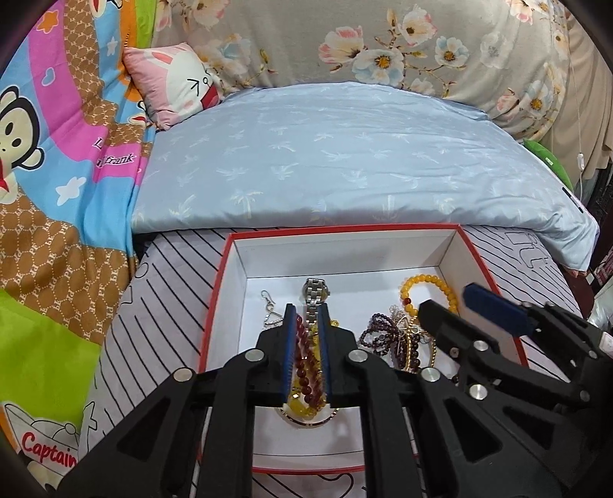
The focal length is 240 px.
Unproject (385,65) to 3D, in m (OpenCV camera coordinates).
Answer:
(0.327, -0.757, 0.711)

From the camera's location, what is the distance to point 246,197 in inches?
11.32

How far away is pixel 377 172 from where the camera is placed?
0.330 metres

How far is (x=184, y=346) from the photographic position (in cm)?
18.9

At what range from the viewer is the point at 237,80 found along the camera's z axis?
76.5 cm

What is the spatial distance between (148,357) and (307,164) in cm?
33.1

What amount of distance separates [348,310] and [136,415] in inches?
7.77

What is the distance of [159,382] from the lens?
0.160 metres

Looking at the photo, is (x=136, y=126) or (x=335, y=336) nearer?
(x=335, y=336)

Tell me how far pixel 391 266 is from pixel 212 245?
0.704 feet

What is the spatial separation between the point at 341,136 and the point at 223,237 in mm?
307

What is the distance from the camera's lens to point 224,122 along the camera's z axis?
53.0 centimetres

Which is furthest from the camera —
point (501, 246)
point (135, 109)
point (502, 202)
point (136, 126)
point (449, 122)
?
point (449, 122)

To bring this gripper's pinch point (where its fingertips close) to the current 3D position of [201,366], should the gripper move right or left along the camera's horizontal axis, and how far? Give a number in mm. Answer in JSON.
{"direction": "left", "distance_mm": 65}

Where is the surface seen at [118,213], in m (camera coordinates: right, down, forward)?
(-0.281, -0.054, 0.266)

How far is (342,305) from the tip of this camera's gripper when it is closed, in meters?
0.099

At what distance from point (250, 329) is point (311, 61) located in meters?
0.971

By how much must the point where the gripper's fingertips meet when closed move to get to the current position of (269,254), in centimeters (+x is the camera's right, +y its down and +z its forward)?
(-3.5, -3.0, 9.1)

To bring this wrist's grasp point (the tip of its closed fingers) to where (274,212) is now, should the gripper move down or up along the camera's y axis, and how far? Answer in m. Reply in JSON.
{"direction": "up", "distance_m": 0.078}

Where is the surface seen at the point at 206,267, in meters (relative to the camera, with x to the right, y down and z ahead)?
(-0.116, 0.021, 0.257)

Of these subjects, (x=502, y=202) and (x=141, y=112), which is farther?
(x=141, y=112)

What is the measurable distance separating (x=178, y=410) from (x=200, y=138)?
21.78 inches

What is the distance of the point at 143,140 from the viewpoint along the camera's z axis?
1.399ft

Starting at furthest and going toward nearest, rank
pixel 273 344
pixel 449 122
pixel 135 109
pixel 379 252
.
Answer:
pixel 449 122 → pixel 135 109 → pixel 379 252 → pixel 273 344

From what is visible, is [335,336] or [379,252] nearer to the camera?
[335,336]

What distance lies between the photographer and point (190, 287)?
0.237 metres

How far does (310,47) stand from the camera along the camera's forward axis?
664 millimetres
